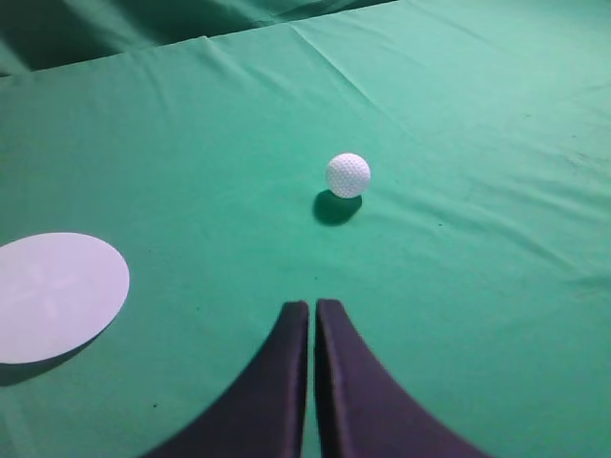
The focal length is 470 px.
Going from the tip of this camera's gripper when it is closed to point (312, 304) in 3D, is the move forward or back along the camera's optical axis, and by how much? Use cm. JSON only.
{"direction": "forward", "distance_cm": 19.9}

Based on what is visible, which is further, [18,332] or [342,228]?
[342,228]

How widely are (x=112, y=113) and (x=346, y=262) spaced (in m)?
0.341

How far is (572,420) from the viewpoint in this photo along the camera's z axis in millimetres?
272

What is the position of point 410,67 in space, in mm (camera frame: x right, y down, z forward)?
(134, -187, 605)

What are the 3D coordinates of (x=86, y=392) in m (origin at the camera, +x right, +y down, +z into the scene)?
(-0.134, 0.110, 0.291)

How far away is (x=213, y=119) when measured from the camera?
523mm

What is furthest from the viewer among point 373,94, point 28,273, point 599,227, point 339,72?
point 339,72

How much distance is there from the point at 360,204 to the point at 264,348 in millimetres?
329

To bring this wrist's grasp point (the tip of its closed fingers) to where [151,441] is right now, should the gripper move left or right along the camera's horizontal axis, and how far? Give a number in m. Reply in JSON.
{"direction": "left", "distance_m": 0.090}

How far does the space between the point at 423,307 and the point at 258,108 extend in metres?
0.313

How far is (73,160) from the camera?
470 mm

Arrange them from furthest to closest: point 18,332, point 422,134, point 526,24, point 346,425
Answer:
point 526,24 → point 422,134 → point 18,332 → point 346,425

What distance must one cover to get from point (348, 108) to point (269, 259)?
0.242 meters

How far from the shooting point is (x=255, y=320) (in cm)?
32.7

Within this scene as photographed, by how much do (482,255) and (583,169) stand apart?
161 millimetres

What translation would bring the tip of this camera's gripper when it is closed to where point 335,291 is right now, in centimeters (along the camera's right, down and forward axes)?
(2.0, 2.6, 22.3)

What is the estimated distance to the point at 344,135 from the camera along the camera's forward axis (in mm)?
496

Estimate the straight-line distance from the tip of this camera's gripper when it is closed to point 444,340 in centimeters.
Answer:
21.8

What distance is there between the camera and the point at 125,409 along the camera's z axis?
0.926ft

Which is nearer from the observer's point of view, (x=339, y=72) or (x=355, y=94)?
(x=355, y=94)

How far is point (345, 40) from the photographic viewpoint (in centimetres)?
67.2

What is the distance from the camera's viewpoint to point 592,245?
371mm

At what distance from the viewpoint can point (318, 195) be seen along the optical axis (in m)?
0.424

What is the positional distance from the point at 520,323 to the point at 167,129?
1.273 feet

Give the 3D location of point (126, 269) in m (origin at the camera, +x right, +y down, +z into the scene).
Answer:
(-0.137, 0.043, 0.361)
